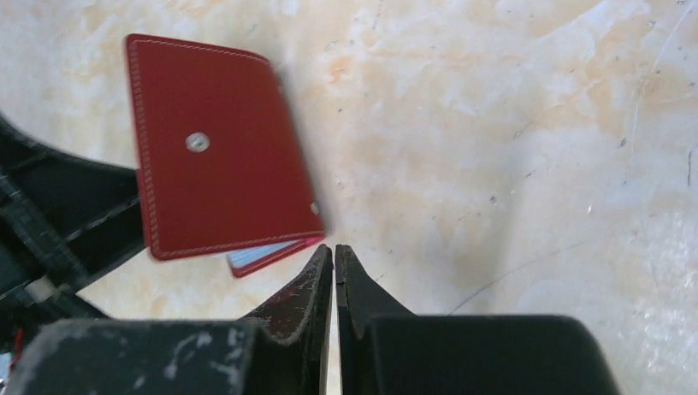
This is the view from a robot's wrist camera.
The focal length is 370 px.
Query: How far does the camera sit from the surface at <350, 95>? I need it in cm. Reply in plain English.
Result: Along the camera's viewing axis, the surface at <350, 95> is 19.6 centimeters out.
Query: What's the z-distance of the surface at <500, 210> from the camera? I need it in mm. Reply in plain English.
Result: The distance from the camera to the surface at <500, 210> is 160 millimeters.
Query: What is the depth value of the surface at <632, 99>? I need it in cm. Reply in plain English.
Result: The surface at <632, 99> appears at a camera distance of 13.9 centimeters.
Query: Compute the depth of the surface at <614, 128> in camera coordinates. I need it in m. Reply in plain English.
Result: From the viewpoint of this photo, the surface at <614, 128> is 0.141 meters away.
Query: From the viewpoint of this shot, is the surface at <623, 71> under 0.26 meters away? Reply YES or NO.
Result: YES
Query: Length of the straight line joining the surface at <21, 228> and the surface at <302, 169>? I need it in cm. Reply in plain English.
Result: Straight-line distance, the surface at <21, 228> to the surface at <302, 169>: 12.9 centimeters.
